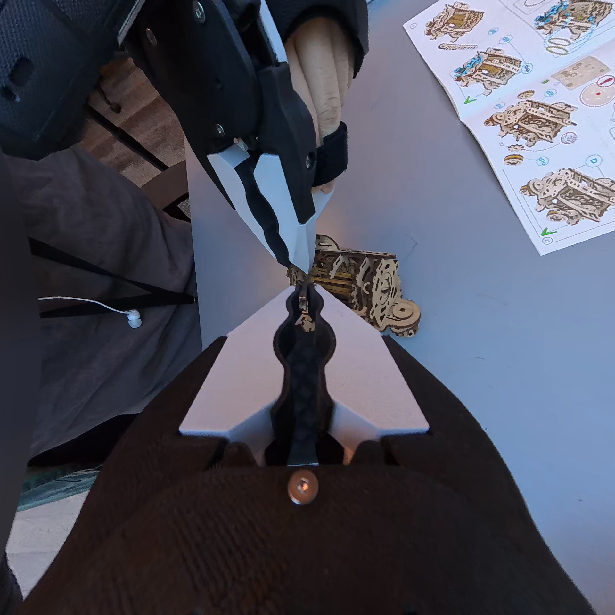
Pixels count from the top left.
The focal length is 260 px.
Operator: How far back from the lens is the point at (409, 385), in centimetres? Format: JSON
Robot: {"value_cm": 7.6}
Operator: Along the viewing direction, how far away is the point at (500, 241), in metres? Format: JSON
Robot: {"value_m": 0.220}
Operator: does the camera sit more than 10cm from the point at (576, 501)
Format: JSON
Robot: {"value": true}
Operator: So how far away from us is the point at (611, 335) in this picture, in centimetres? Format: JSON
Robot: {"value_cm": 18.3}
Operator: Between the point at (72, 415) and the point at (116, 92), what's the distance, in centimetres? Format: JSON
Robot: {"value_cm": 280.7}
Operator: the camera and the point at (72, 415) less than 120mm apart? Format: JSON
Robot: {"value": false}
